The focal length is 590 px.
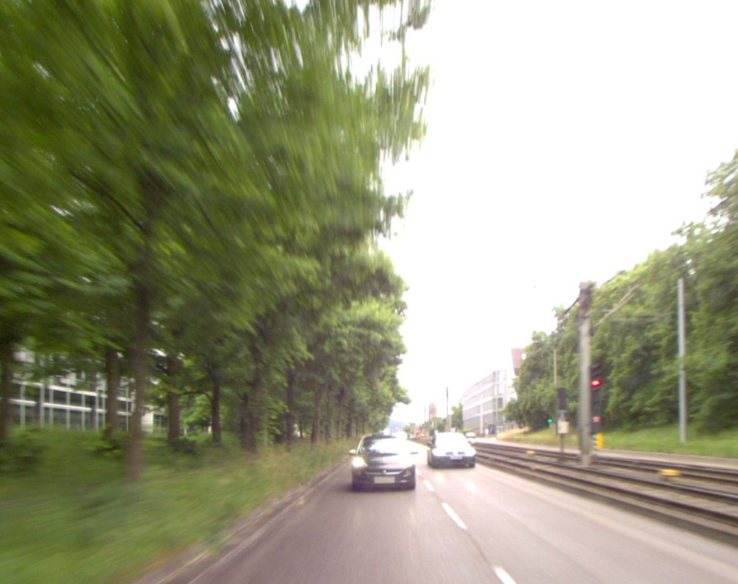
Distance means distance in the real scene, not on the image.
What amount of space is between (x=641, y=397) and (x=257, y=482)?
4335cm

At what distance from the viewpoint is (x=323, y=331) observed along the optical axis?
20.6 meters

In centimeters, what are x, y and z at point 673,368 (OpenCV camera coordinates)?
(2030, 506, 3898)

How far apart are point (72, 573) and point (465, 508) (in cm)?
809

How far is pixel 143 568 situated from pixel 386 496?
30.4 feet

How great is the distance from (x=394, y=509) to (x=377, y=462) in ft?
10.3

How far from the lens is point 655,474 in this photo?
1821 centimetres

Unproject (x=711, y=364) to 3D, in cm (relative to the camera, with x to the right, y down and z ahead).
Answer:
(2080, 434, 3548)

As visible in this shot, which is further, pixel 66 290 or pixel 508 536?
pixel 66 290

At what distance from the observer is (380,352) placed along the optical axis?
2160 cm

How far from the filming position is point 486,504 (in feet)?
39.5

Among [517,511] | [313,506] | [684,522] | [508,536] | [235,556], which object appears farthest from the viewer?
[313,506]

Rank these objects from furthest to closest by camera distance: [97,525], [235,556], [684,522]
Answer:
1. [684,522]
2. [235,556]
3. [97,525]

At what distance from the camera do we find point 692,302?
43434 mm

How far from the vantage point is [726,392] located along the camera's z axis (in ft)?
113

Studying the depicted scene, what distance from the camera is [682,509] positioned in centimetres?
1132

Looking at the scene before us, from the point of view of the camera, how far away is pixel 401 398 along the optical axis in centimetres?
5651

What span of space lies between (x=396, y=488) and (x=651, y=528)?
8451mm

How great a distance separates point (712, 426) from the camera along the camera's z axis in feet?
117

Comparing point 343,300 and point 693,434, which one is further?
point 693,434

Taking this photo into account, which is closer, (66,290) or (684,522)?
(684,522)

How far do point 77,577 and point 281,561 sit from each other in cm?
289

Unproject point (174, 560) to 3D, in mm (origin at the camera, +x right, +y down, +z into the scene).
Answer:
(-2233, 3018, 6333)
